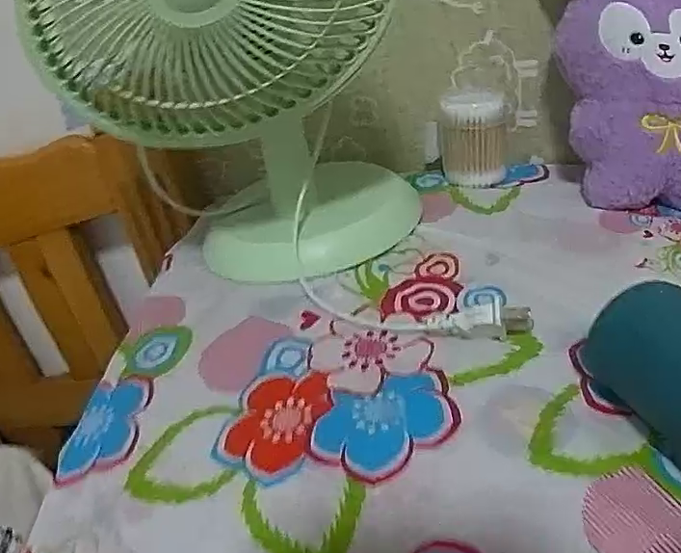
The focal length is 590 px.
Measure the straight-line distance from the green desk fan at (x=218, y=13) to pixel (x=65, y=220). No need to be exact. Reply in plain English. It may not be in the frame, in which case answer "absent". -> About 36 centimeters, straight-line.
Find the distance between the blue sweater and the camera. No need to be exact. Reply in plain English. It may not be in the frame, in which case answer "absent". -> absent
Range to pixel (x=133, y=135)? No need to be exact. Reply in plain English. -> It's 34 centimeters away.
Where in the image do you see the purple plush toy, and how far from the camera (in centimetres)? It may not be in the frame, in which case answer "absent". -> (x=647, y=81), 38 centimeters
